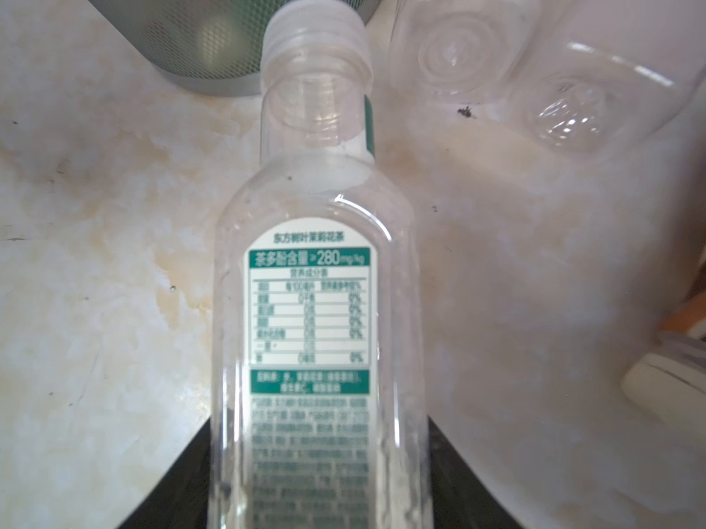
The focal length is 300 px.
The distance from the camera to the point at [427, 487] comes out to 2.8 in.
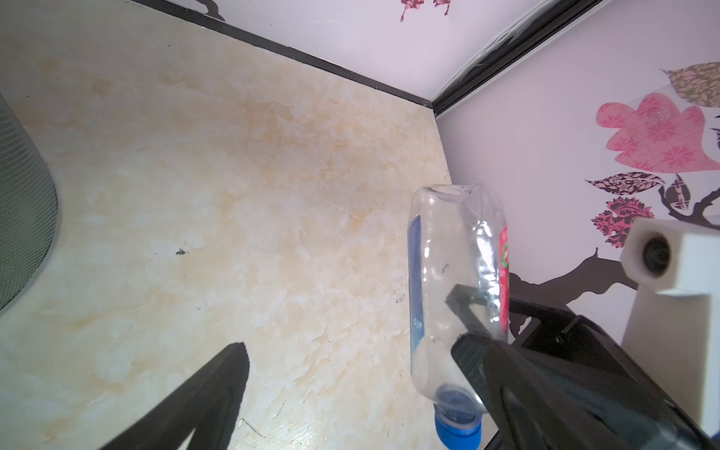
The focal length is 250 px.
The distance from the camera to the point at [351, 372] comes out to 13.9 in.
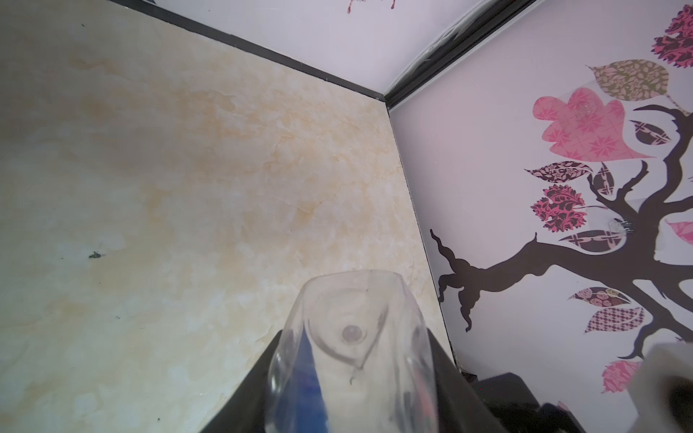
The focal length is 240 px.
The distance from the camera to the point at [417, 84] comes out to 25.9 in.
